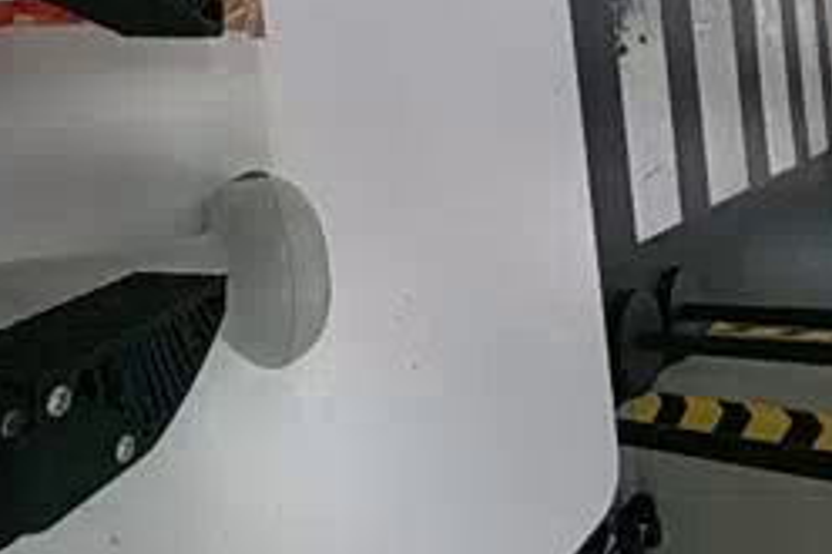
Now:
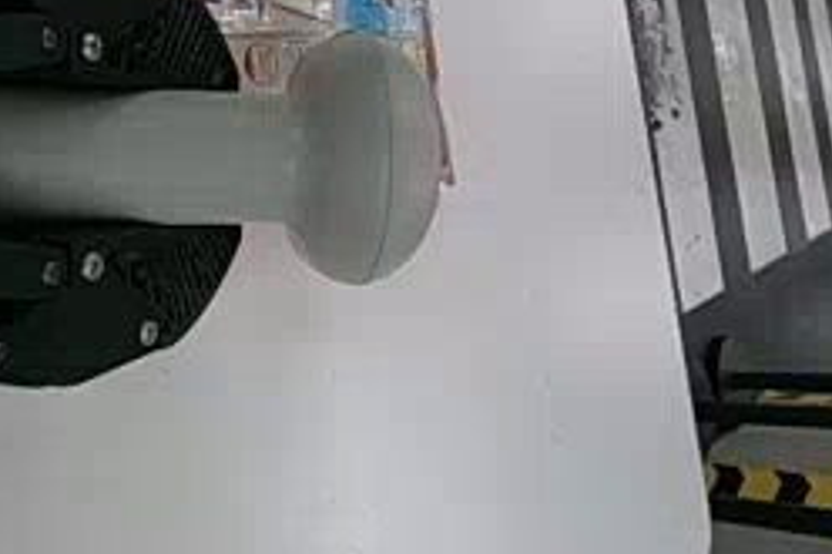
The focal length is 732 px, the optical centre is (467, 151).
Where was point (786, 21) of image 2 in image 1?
out of view
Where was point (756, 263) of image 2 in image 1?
[716, 197]
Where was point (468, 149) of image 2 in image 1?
[310, 9]
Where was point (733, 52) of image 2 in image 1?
out of view
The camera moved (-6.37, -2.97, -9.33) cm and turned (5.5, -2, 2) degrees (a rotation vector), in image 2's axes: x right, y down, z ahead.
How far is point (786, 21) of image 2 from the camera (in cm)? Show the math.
Match in image 1: out of view, so can't triangulate
Depth by eye ≈ 407.1 cm
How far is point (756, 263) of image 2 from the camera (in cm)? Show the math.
Match in image 1: (716, 197)
Lens distortion: small
Without the rotation = (716, 197) rotated by (-5.5, 2, -2) degrees = (750, 260)
Parallax in x = 750 − 756 = -6 px, too small to triangulate
Depth by eye ≈ 306.9 cm
